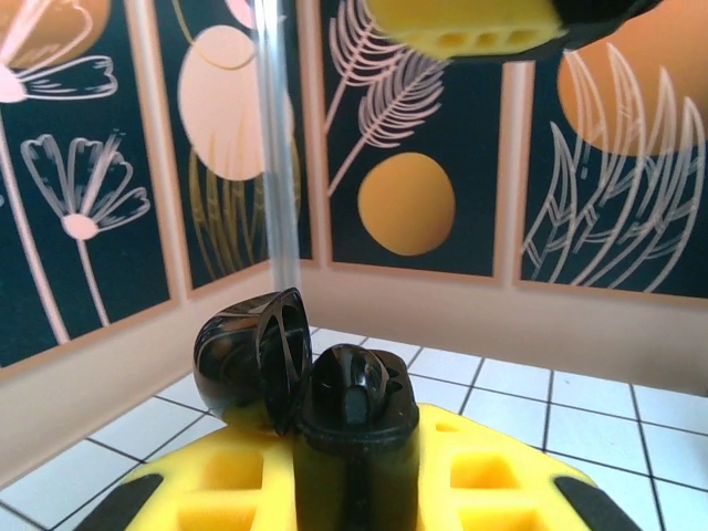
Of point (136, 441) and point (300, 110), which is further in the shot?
point (300, 110)

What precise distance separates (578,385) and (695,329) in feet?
0.63

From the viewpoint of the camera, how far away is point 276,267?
0.89 meters

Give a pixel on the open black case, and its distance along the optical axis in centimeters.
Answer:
(354, 420), 6.3 centimeters

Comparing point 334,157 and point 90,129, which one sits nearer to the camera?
point 90,129

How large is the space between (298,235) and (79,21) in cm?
48.7

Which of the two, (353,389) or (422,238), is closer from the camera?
(353,389)

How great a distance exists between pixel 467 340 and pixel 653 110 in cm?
43.7

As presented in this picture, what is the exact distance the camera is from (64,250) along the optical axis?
0.52 metres

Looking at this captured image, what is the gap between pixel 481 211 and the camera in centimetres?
71.2

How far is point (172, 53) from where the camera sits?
0.62m

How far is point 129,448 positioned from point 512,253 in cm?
60.3

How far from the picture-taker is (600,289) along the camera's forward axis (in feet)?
2.17

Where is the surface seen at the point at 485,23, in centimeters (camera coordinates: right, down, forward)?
(4.3, -7.9, 14.1)

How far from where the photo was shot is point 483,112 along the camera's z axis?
0.67 metres

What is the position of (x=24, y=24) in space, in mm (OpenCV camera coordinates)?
(-346, -257, 460)

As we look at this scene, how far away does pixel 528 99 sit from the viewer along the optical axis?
0.64 metres

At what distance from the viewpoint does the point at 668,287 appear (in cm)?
62.0
